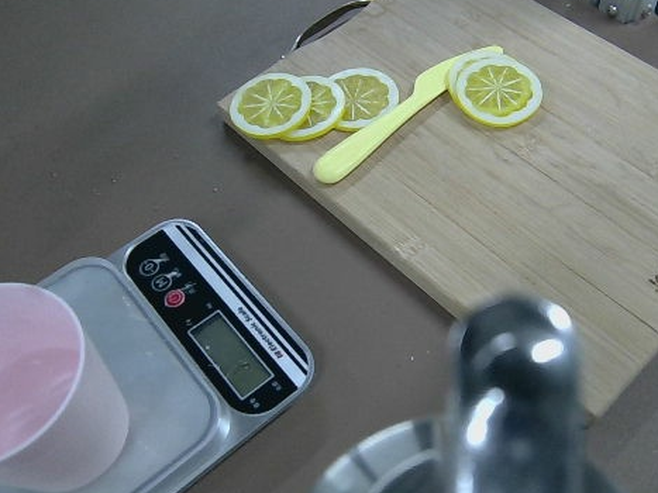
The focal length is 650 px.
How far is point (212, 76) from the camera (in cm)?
50.1
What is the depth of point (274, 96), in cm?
45.1
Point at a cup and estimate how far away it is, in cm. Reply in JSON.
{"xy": [30, 410], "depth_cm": 30.8}
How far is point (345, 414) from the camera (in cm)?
35.8
